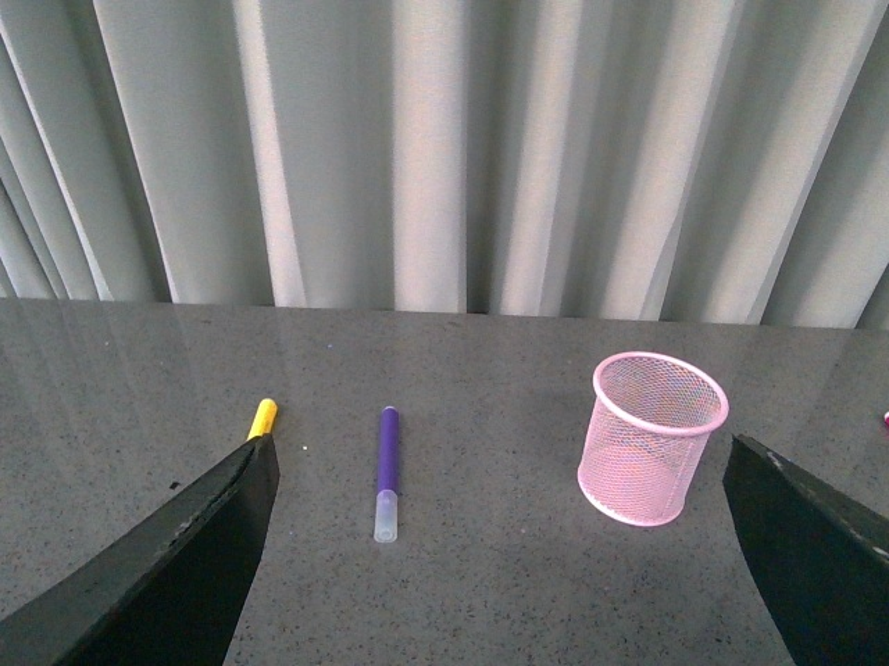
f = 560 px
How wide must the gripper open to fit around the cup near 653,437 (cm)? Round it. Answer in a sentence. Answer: Width-wise, the cup near 653,437 comes in at 8 centimetres.
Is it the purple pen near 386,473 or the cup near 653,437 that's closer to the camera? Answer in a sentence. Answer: Of the purple pen near 386,473 and the cup near 653,437, the one in front from the camera's view is the cup.
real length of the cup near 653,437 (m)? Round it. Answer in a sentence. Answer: Measured along its longest side, the cup near 653,437 is about 0.12 metres.
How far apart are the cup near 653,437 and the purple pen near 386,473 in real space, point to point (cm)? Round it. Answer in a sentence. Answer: Between the cup near 653,437 and the purple pen near 386,473, the distance is 20 centimetres.
